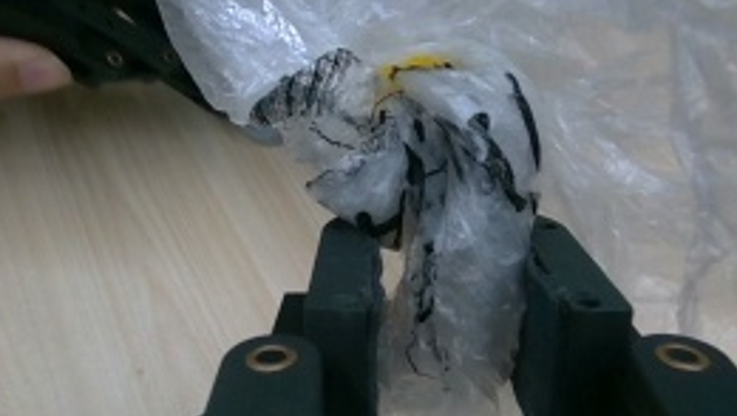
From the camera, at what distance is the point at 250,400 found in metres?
0.066

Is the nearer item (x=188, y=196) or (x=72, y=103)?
(x=188, y=196)

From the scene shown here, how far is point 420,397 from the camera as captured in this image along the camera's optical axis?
98 mm

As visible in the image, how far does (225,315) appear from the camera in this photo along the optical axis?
0.799ft

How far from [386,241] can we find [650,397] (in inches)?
1.81

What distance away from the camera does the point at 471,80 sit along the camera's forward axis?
0.092m

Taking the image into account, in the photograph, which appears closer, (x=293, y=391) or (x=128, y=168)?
(x=293, y=391)

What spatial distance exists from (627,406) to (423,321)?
0.031 metres

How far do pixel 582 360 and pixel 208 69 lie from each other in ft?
0.345

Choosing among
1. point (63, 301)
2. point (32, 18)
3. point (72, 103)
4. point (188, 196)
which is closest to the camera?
point (32, 18)

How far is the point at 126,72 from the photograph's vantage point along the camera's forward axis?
227 mm

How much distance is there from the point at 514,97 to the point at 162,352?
190 millimetres

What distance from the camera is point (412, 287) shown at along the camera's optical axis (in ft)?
0.303

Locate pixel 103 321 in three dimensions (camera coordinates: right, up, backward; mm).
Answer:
(-104, -44, -243)

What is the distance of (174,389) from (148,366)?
0.014m

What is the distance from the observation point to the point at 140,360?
9.23 inches

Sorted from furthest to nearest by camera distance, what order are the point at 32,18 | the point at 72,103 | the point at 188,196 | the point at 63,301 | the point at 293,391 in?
1. the point at 72,103
2. the point at 188,196
3. the point at 63,301
4. the point at 32,18
5. the point at 293,391

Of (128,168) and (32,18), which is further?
(128,168)

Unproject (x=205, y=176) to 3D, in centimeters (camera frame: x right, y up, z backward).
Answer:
(-7.2, 1.4, -27.7)

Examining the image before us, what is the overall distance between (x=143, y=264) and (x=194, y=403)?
2.48 inches

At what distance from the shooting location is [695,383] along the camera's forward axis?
0.068 meters

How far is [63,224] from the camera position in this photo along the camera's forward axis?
0.265m

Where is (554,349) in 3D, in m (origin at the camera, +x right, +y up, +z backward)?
(0.024, -0.018, -0.079)
